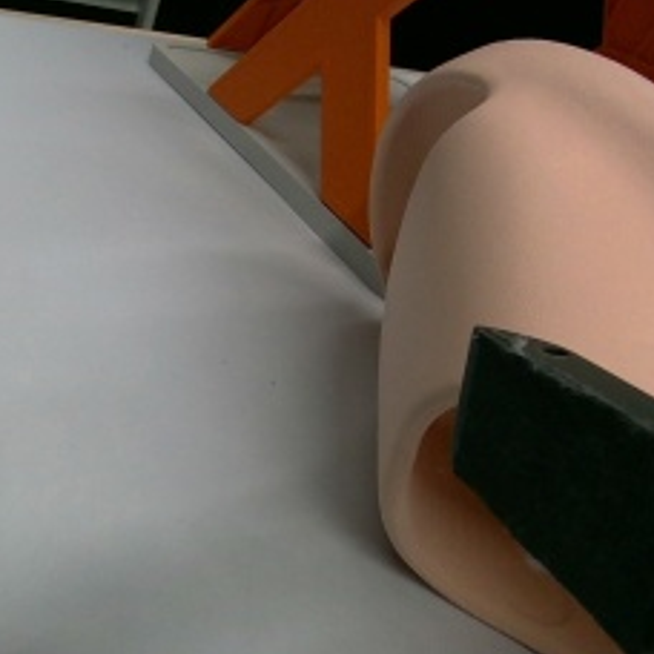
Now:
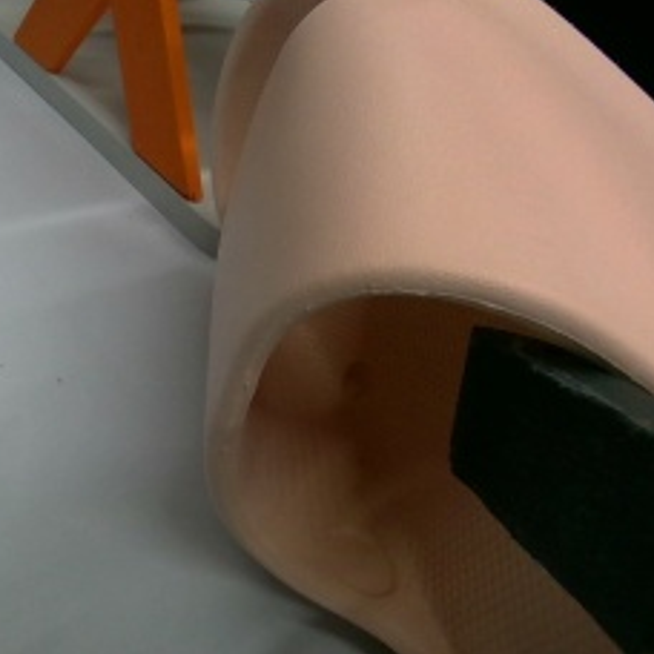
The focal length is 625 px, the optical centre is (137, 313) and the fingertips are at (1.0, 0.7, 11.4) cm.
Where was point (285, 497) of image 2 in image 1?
[461, 528]
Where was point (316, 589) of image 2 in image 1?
[493, 616]
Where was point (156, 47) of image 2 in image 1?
[363, 115]
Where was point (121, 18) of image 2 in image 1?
[330, 86]
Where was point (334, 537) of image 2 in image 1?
[513, 569]
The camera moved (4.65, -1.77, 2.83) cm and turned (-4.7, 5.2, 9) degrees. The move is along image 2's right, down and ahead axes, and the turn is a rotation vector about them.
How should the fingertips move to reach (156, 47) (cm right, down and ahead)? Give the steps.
Same point in image 1: (363, 115)
Lens distortion: small
Without the rotation = (363, 115) rotated by (4.7, -5.2, -9) degrees = (269, 34)
Parallax in x = 269 - 156 = 113 px
Pixels from centre = 269 - 137 = 132 px
Depth = (focal length · move right - pixels from centre · move ahead) / parallax = (625 · 4.65 - 132 · 2.83) / 113 = (2906.25 - 373.56) / 113 = 2532.69 / 113 = 22.4 cm
Right of the camera = (x - centre x) · depth / focal length = (156 - 137) · 22.4 / 625 = 0.7 cm
Down from the camera = (y - centre y) · depth / focal length = (47 - 313) · 22.4 / 625 = -9.5 cm
Offset = (right, down, depth) - fingertips = (0.7, -9.5, 22.4) - (1.0, 0.7, 11.4) = (-0.3, -10.2, 11.0) cm
Between the fingers? no
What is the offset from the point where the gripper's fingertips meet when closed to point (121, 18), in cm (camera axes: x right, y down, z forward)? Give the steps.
Same point in image 1: (330, 86)
Lens distortion: small
Without the rotation = (330, 86) rotated by (4.7, -5.2, -9) degrees = (233, 8)
Parallax in x = 233 - 121 = 112 px
Pixels from centre = 233 - 137 = 96 px
Depth = (focal length · move right - pixels from centre · move ahead) / parallax = (625 · 4.65 - 96 · 2.83) / 112 = (2906.25 - 271.68) / 112 = 2634.57 / 112 = 23.5 cm
Right of the camera = (x - centre x) · depth / focal length = (121 - 137) · 23.5 / 625 = -0.6 cm
Down from the camera = (y - centre y) · depth / focal length = (18 - 313) · 23.5 / 625 = -11.1 cm
Offset = (right, down, depth) - fingertips = (-0.6, -11.1, 23.5) - (1.0, 0.7, 11.4) = (-1.6, -11.8, 12.1) cm
Between the fingers? no
